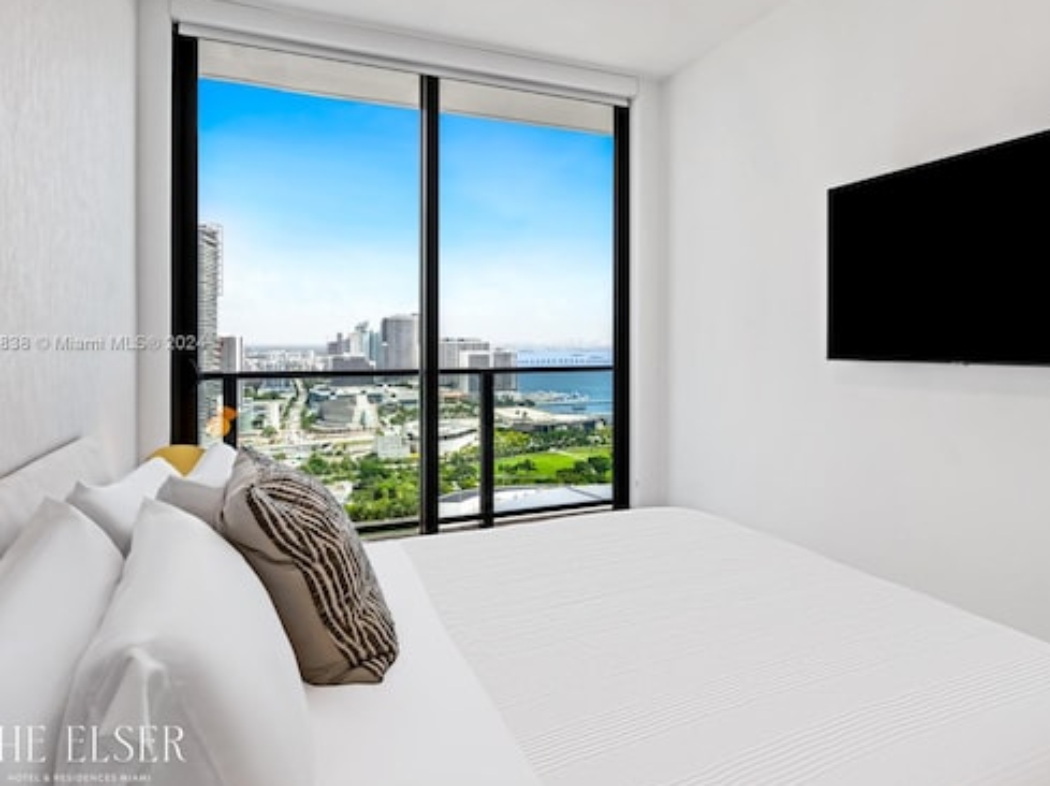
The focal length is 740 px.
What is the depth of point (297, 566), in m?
1.220
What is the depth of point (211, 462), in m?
1.845
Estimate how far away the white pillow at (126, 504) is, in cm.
139.0
